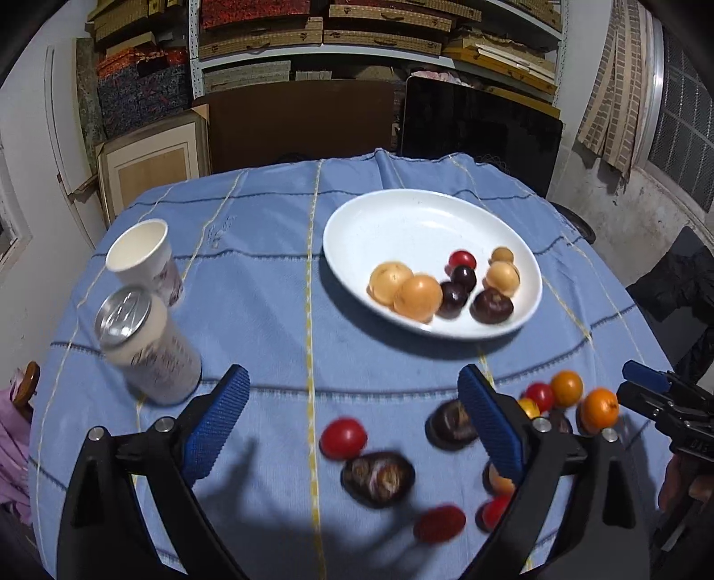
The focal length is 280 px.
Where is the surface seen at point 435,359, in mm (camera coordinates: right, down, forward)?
(74, 58, 232)

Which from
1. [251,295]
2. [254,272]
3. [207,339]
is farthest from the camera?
[254,272]

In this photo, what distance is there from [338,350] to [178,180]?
120.8 cm

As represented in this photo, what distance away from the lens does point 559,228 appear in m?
0.395

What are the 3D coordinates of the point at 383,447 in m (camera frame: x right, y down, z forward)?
(0.023, 0.113, 0.179)

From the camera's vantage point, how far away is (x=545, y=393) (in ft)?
0.596

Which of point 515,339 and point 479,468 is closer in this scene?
point 479,468

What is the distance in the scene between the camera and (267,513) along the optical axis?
138mm

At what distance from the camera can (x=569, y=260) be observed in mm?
316

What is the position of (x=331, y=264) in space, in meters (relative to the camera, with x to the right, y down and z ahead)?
(-0.020, -0.027, 0.255)

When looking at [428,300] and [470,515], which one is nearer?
[470,515]

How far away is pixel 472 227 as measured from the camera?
35.9cm

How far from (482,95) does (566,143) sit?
717mm

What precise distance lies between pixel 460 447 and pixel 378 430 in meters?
0.066

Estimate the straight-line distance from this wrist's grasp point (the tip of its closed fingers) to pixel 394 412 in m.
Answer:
0.094

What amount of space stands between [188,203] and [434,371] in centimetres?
47.3

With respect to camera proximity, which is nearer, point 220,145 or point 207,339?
point 207,339

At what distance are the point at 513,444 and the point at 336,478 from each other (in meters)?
0.144

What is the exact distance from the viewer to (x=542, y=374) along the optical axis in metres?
0.219

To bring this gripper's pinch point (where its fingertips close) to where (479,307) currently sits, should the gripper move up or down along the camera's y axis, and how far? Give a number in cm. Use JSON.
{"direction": "up", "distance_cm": 2.2}

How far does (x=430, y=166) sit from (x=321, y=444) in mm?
558

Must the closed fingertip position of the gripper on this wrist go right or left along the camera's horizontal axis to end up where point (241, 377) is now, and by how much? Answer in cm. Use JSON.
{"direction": "left", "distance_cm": 4.8}

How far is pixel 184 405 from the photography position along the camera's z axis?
18.6cm

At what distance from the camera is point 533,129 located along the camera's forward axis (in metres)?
1.033

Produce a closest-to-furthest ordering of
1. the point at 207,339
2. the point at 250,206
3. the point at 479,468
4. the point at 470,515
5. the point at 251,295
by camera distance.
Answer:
the point at 470,515 < the point at 479,468 < the point at 207,339 < the point at 251,295 < the point at 250,206

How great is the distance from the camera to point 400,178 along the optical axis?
472mm

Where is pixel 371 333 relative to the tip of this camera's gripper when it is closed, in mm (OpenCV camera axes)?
(18, 1, 117)
